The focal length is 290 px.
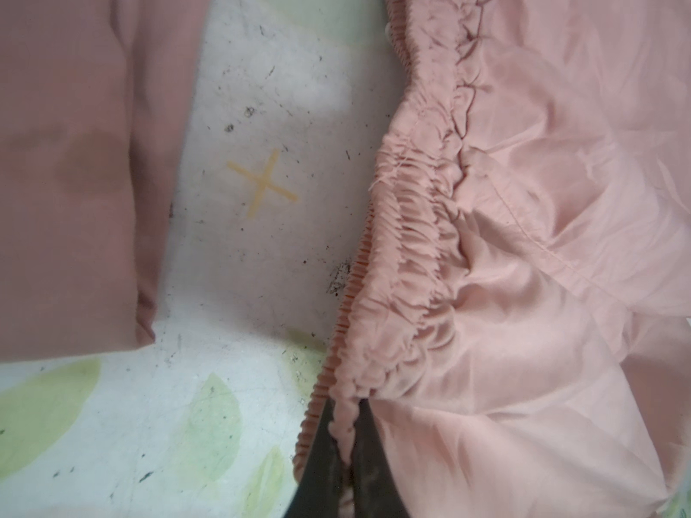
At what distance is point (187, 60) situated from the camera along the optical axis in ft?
0.365

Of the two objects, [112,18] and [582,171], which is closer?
[112,18]

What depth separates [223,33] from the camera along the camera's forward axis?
0.397 feet

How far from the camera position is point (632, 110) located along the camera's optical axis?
21.8 centimetres

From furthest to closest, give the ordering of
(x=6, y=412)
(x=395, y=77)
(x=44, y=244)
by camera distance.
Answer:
(x=395, y=77) > (x=6, y=412) > (x=44, y=244)

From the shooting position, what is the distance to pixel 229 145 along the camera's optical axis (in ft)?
0.414

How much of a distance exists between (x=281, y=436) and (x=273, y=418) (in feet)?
0.035

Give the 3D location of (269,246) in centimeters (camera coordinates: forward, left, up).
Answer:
(13.8, 3.6, 0.6)

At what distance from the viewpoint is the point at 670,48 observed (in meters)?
0.224

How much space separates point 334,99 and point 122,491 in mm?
186

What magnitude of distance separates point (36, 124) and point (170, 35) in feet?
0.182

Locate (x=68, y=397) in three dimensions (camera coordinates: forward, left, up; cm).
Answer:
(11.0, 10.3, -4.8)

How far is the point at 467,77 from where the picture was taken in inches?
6.04

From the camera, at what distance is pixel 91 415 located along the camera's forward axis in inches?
4.50

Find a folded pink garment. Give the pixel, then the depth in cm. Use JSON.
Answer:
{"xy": [32, 179], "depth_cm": 7.7}

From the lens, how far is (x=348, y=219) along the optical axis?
0.154 metres

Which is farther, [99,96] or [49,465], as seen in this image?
[49,465]

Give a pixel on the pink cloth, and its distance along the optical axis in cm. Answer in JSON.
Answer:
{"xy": [548, 225], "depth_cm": 17.5}
